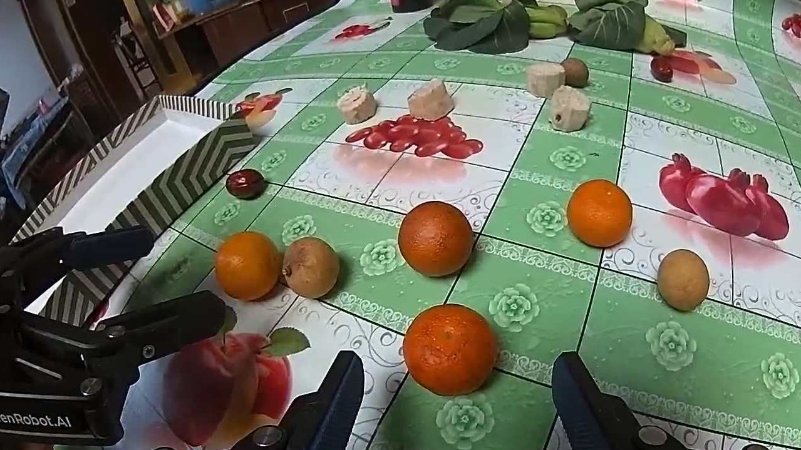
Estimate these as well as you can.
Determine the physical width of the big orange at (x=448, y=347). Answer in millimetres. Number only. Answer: 32
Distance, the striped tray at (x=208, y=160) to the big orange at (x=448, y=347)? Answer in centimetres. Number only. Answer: 23.3
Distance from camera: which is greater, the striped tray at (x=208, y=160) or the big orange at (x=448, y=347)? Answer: striped tray
